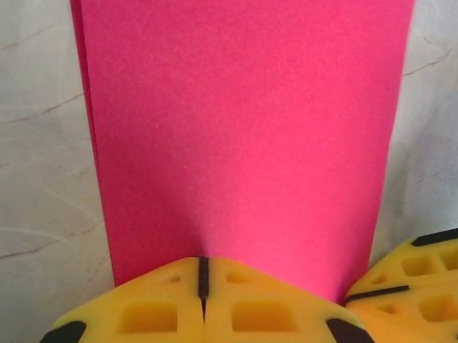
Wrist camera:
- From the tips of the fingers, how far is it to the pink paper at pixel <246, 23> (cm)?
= 6.1
